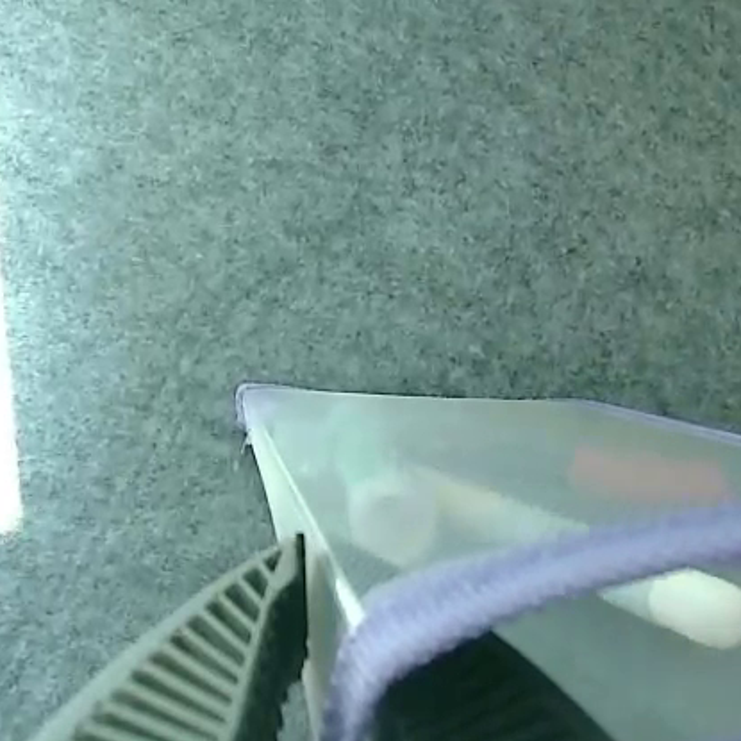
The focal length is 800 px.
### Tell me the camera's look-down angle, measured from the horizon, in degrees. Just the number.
71

